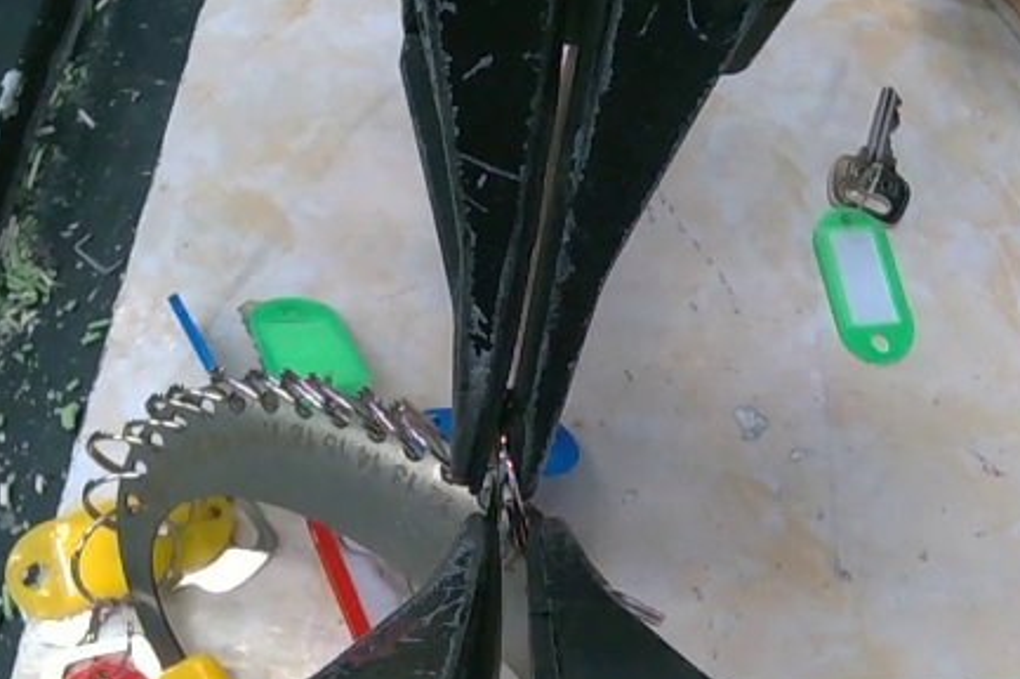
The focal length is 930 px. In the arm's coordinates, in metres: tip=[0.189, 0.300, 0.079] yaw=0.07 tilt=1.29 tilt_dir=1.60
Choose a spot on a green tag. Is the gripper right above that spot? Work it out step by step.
Green tag: pixel (868, 300)
Going straight down, the gripper lands at: (481, 624)
Gap right in the picture ≈ 0.105 m
Gap up in the picture ≈ 0.093 m
Picture right, in the arm's axes = (cos(yaw), sin(yaw)) = (cos(0.07), sin(0.07)) = (0.998, 0.070)
Picture up, in the arm's axes = (-sin(yaw), cos(yaw)) = (-0.070, 0.998)
Move = gap right × picture right + gap up × picture up = 0.105 × (0.998, 0.070) + 0.093 × (-0.070, 0.998) = (0.098, 0.100) m
Target = tip + move = (0.189, 0.300) + (0.098, 0.100) = (0.287, 0.400) m
Length of the move = √(0.098² + 0.100²) = 0.140 m
Lined up (within 0.02 m)? 0.140 ≥ 0.02, so no
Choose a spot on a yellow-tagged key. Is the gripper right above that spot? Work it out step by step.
Yellow-tagged key: pixel (36, 574)
Going straight down, the gripper lands at: (481, 624)
Gap right in the picture ≈ -0.098 m
Gap up in the picture ≈ 0.007 m
Picture right, in the arm's axes = (cos(yaw), sin(yaw)) = (cos(0.07), sin(0.07)) = (0.998, 0.070)
Picture up, in the arm's axes = (-sin(yaw), cos(yaw)) = (-0.070, 0.998)
Move = gap right × picture right + gap up × picture up = -0.098 × (0.998, 0.070) + 0.007 × (-0.070, 0.998) = (-0.098, 0.000) m
Target = tip + move = (0.189, 0.300) + (-0.098, 0.000) = (0.091, 0.300) m
Length of the move = √((-0.098)² + 0.000²) = 0.098 m
Lined up (within 0.02 m)? 0.098 ≥ 0.02, so no
